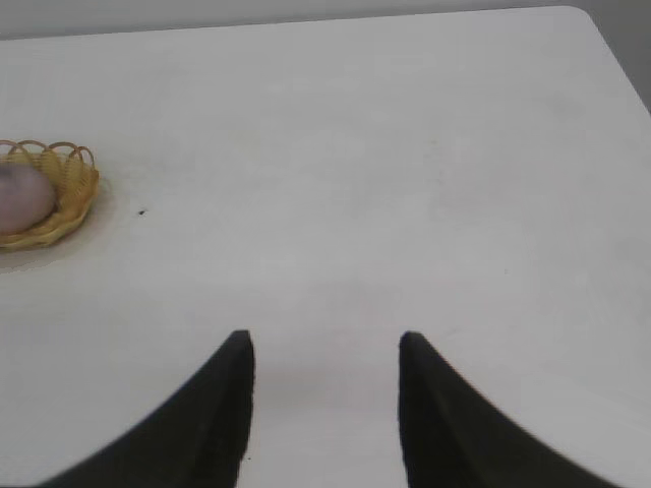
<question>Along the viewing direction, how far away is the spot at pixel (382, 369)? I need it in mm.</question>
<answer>about 341 mm</answer>
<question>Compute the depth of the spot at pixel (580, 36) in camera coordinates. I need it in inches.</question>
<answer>about 23 in</answer>
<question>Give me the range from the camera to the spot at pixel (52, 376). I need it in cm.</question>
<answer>about 35 cm</answer>
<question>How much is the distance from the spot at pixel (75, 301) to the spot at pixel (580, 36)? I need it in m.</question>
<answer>about 0.57 m</answer>
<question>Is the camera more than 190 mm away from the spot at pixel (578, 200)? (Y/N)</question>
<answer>Y</answer>
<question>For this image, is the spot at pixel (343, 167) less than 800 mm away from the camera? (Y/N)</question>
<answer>Y</answer>
